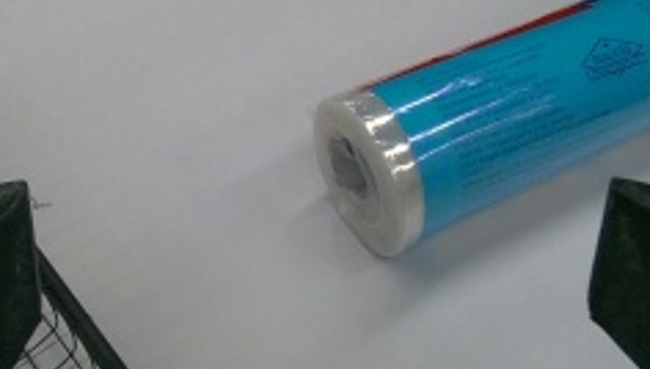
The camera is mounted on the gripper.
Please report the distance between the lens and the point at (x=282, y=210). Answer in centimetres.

24.4 centimetres.

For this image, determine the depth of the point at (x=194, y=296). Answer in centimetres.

21.7 centimetres.

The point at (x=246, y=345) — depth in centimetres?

20.3 centimetres.

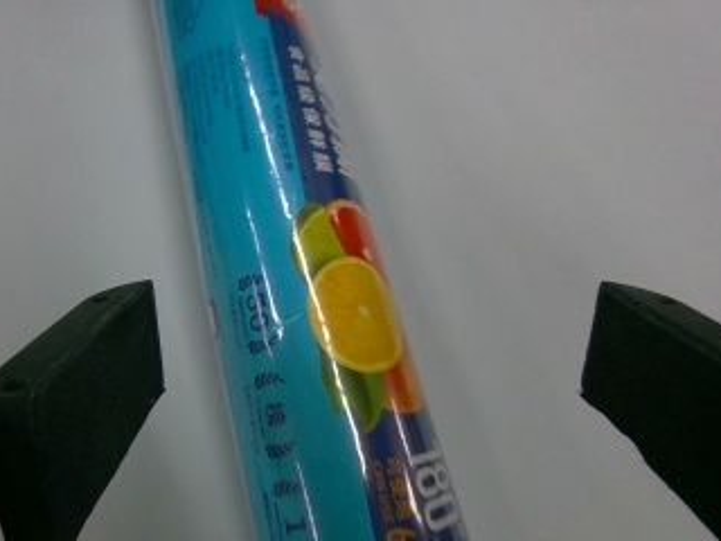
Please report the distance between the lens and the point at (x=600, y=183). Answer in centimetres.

23.6 centimetres.

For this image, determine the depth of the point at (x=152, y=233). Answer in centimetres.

18.5 centimetres.

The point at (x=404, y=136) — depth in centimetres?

22.4 centimetres.

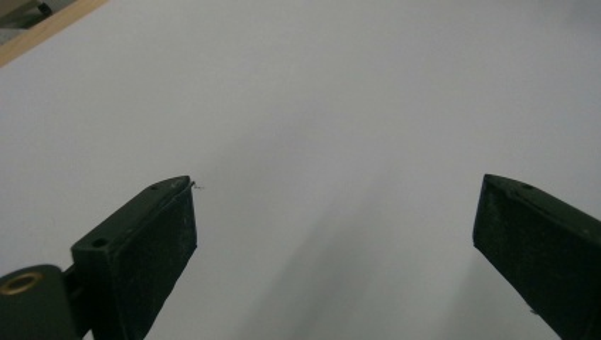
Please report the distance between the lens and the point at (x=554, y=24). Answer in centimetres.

21.2 centimetres.

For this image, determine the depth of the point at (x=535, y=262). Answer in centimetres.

7.4 centimetres.

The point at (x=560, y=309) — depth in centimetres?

6.8 centimetres.

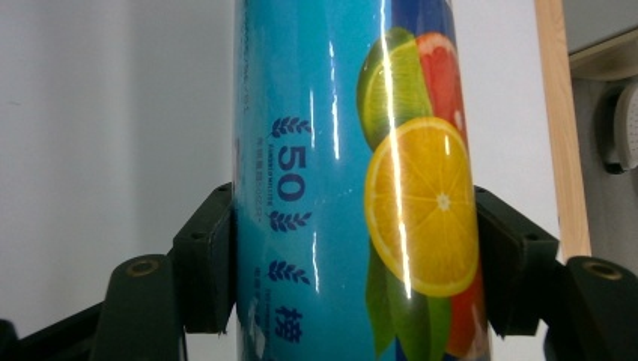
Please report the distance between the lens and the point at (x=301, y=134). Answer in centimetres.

7.0 centimetres.

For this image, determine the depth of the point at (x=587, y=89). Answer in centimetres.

140.8 centimetres.

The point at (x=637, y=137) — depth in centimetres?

135.1 centimetres.

